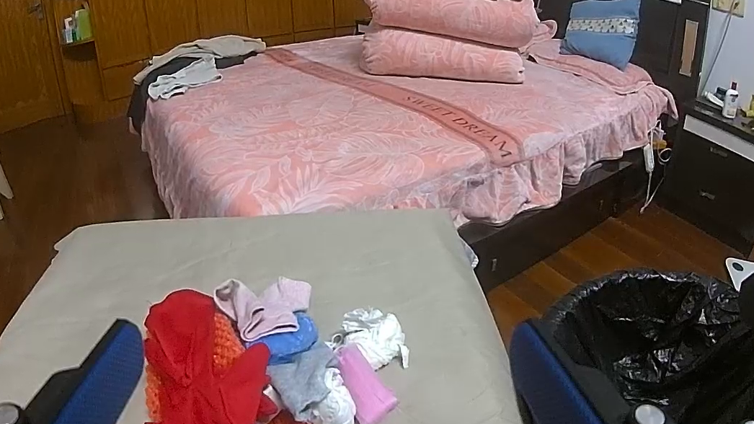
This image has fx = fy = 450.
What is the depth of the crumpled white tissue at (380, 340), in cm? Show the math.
Physical span ~ 7.4 cm
Endpoints: (342, 320), (409, 355)
Span in pixels = sqrt((409 - 342)**2 + (355 - 320)**2) = 76 px
Distance = focal length * physical span / span in pixels = 450 * 7.4 / 76 = 43.8 cm
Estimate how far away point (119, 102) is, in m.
3.05
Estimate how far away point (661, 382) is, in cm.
42.7
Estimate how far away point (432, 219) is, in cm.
64.3
